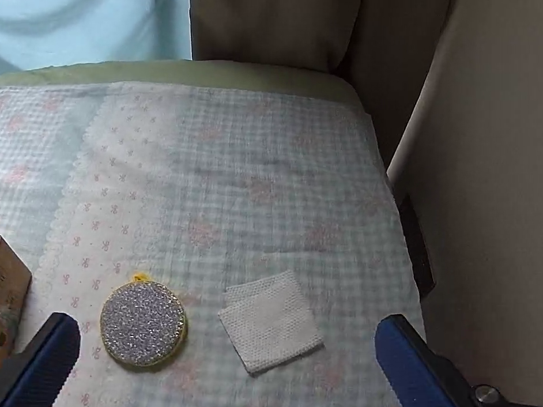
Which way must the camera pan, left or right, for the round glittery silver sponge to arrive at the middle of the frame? Left.
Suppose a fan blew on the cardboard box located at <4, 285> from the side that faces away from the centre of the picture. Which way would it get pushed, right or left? Right.
